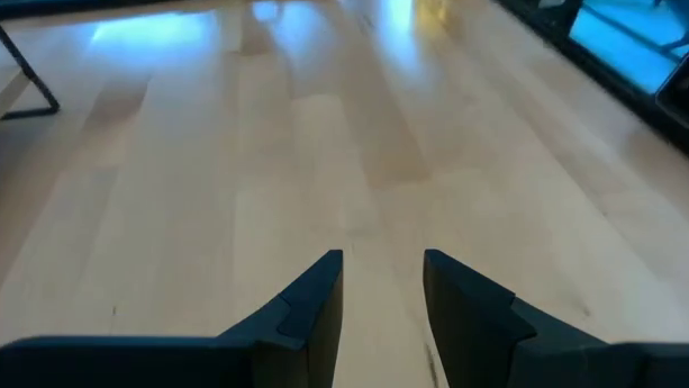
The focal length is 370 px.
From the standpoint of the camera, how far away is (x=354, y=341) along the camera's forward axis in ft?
0.600

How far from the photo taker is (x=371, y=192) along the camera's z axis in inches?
9.86

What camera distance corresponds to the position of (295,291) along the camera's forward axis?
0.075 meters

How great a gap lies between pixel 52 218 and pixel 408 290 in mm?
244

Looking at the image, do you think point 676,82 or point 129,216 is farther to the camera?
point 676,82

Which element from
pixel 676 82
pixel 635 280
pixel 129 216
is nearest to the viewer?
pixel 635 280

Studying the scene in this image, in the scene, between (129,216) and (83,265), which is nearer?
(83,265)

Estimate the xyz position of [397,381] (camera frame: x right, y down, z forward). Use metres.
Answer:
(0.025, 0.089, 0.169)

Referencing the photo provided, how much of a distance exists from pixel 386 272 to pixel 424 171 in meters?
0.088

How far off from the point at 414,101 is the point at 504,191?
11.9 cm

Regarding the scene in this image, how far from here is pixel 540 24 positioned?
15.81 inches

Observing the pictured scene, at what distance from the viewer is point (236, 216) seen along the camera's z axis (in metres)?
0.242

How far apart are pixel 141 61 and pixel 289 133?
221mm

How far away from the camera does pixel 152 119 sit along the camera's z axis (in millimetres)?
322

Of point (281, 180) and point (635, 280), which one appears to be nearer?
point (635, 280)

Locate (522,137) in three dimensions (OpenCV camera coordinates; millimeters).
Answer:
(139, -44, 283)

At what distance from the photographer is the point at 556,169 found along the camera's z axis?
25.9 cm

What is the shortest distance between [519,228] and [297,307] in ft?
0.645

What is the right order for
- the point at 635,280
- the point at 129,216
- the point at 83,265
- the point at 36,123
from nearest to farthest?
the point at 635,280
the point at 83,265
the point at 129,216
the point at 36,123

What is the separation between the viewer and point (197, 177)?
27.0 centimetres

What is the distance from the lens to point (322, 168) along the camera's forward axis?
269 millimetres

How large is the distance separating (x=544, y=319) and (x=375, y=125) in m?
0.250

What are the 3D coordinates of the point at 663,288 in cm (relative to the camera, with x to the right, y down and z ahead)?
(17.5, 5.2, 19.4)
